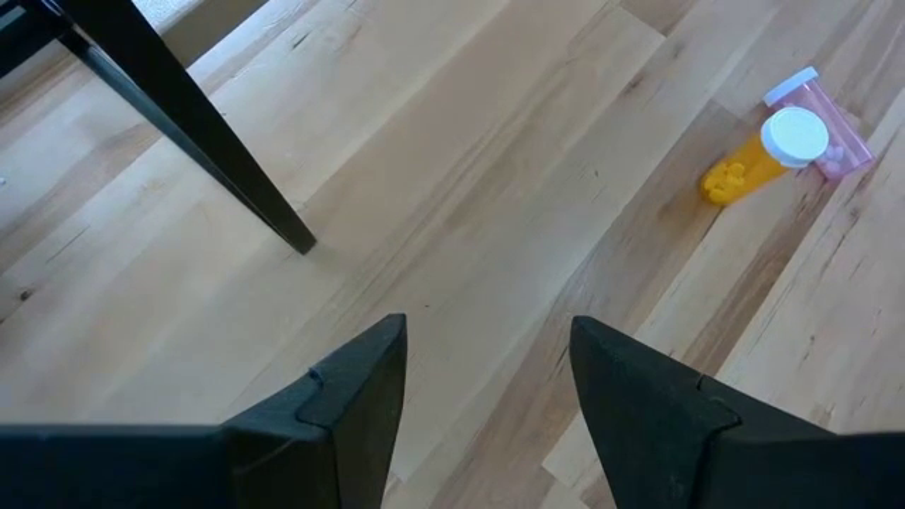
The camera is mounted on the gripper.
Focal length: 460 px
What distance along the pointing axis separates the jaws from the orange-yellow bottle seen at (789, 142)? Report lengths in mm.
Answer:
Approx. 113 mm.
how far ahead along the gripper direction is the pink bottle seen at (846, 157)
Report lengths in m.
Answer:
Approx. 0.17 m.
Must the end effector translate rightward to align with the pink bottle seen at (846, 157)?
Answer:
Yes.
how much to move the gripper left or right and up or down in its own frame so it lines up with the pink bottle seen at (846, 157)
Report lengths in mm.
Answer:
Right by 214 mm, up by 21 mm.
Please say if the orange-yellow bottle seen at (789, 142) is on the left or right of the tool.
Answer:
Right.
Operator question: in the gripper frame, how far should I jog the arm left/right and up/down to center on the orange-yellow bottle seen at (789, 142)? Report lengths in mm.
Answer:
Right by 139 mm, up by 35 mm.
